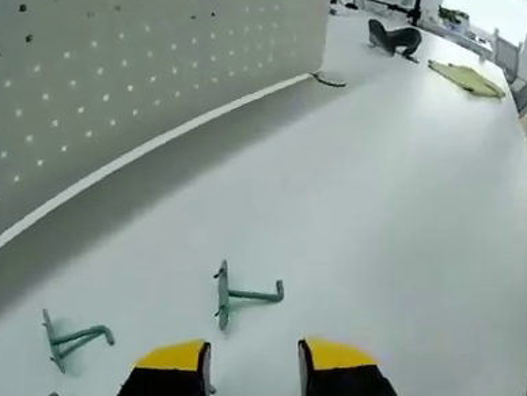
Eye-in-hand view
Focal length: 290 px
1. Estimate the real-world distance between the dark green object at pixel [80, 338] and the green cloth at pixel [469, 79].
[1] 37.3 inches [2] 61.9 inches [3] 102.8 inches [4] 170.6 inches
1
